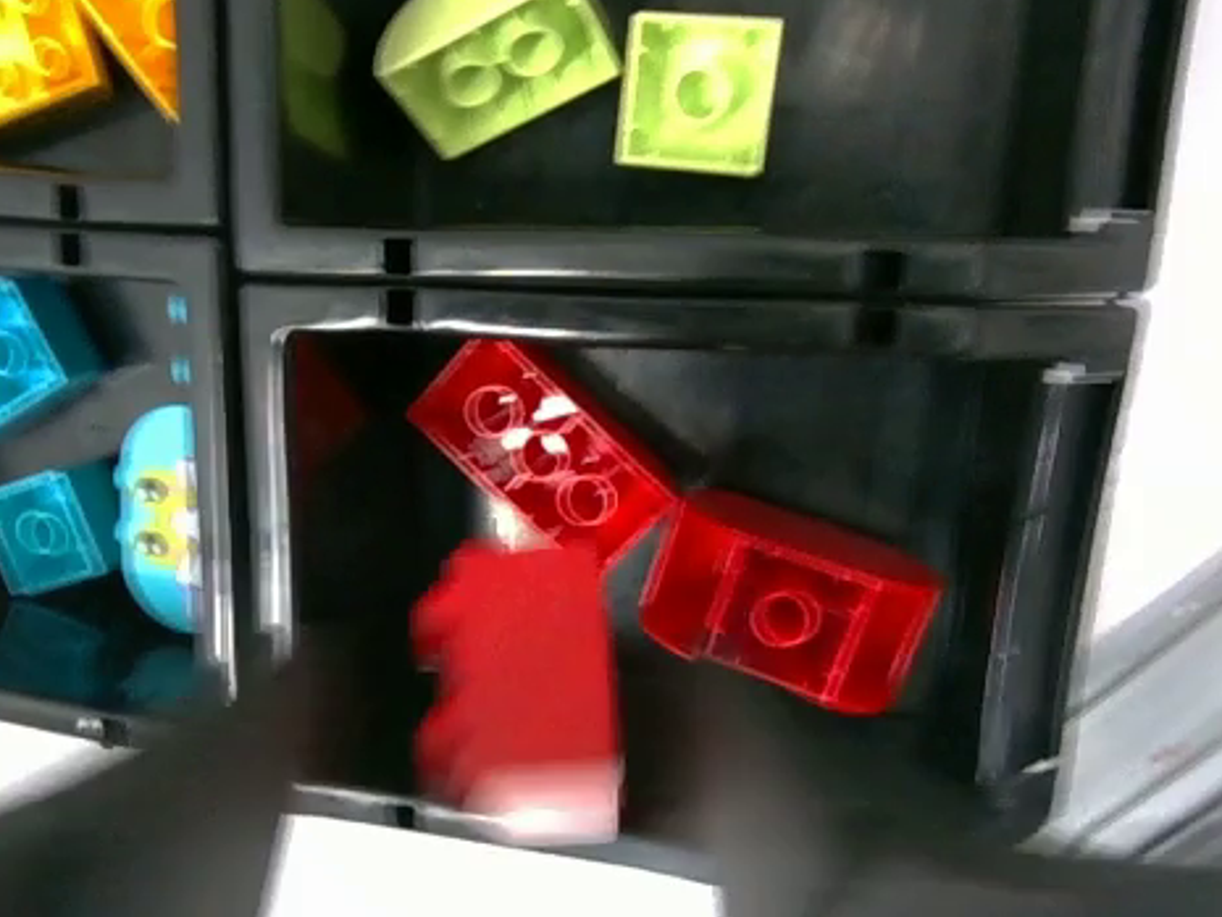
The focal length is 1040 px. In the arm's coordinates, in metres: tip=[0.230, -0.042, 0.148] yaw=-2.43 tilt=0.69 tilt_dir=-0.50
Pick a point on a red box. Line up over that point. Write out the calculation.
Red box: at (986, 479)
Going straight down, the gripper lands at: (642, 497)
Error right in the image ≈ 0.078 m
Error up in the image ≈ 0.008 m
Image right, in the arm's axes = (cos(yaw), sin(yaw)) = (cos(-2.43), sin(-2.43)) = (-0.757, -0.653)
Image up, in the arm's axes = (-sin(yaw), cos(yaw)) = (0.653, -0.757)
Move = error right × image right + error up × image up = 0.078 × (-0.757, -0.653) + 0.008 × (0.653, -0.757) = (-0.054, -0.057) m
Goal = tip + move = (0.230, -0.042) + (-0.054, -0.057) = (0.176, -0.099) m
Length of the move = √((-0.054)² + (-0.057)²) = 0.079 m
Already lined up (within 0.02 m)? 0.079 ≥ 0.02, so no
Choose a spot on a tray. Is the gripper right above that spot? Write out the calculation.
Tray: at (229, 253)
Going straight down, the gripper lands at: (642, 497)
Error right in the image ≈ -0.074 m
Error up in the image ≈ 0.058 m
Image right, in the arm's axes = (cos(yaw), sin(yaw)) = (cos(-2.43), sin(-2.43)) = (-0.757, -0.653)
Image up, in the arm's axes = (-sin(yaw), cos(yaw)) = (0.653, -0.757)
Move = error right × image right + error up × image up = -0.074 × (-0.757, -0.653) + 0.058 × (0.653, -0.757) = (0.094, 0.004) m
Goal = tip + move = (0.230, -0.042) + (0.094, 0.004) = (0.324, -0.038) m
Length of the move = √(0.094² + 0.004²) = 0.094 m
Lined up (within 0.02 m)? 0.094 ≥ 0.02, so no
